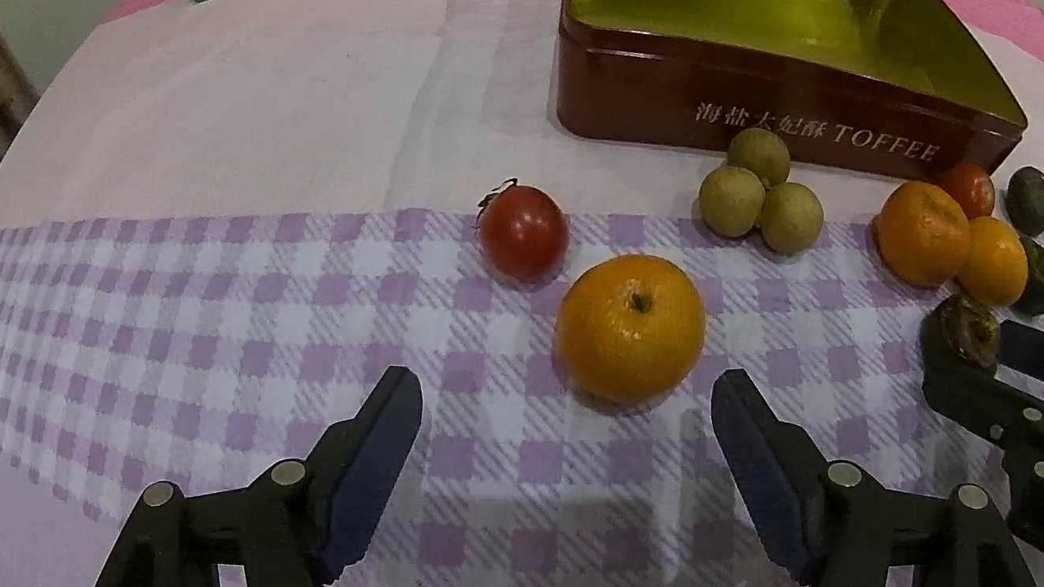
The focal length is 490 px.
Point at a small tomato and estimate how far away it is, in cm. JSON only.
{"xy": [524, 230], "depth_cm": 14.5}
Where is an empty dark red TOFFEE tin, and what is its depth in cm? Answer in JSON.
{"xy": [785, 121], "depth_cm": 17.5}
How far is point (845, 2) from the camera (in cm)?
28.0
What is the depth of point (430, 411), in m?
0.136
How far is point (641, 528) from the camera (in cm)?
11.9
